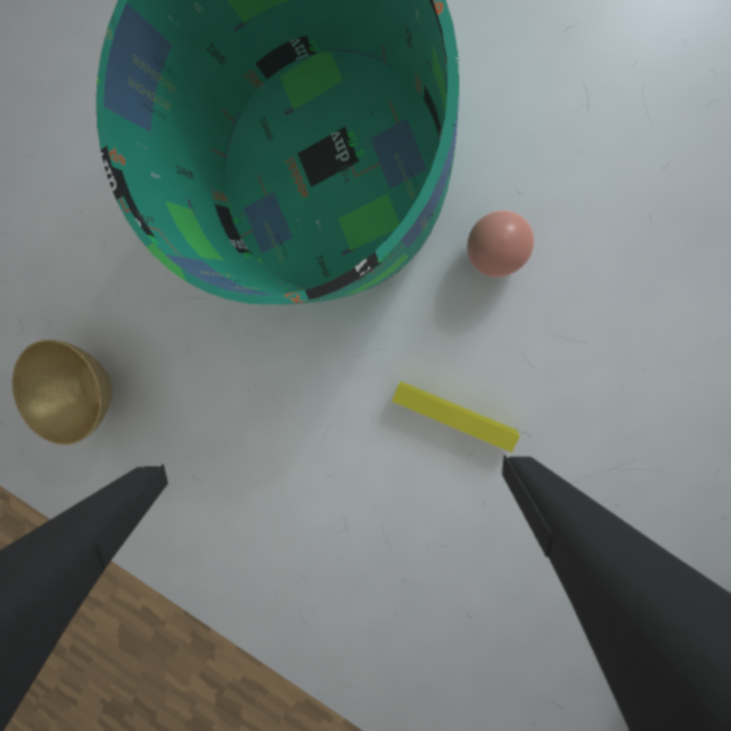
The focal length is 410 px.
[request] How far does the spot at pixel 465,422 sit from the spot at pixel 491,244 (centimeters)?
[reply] 11.7
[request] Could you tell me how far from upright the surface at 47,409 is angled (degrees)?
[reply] 34
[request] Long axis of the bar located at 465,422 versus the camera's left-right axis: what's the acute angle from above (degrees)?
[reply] 21
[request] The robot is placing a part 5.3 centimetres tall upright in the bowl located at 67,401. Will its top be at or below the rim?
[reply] nope
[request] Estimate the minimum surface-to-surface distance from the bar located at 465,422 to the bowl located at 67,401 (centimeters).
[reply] 22.2
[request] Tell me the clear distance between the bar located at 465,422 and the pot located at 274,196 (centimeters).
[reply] 6.9
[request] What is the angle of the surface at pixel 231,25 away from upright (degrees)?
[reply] 3
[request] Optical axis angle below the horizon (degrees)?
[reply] 75
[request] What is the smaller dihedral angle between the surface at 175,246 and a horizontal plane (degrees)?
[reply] 89
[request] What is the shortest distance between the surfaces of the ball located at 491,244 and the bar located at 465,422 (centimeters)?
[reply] 8.9
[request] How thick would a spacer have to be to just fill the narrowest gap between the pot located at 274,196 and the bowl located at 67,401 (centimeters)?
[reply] 13.9
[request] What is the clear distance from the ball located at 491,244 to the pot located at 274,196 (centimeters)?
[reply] 2.2
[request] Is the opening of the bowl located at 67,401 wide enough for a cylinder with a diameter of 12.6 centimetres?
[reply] nope
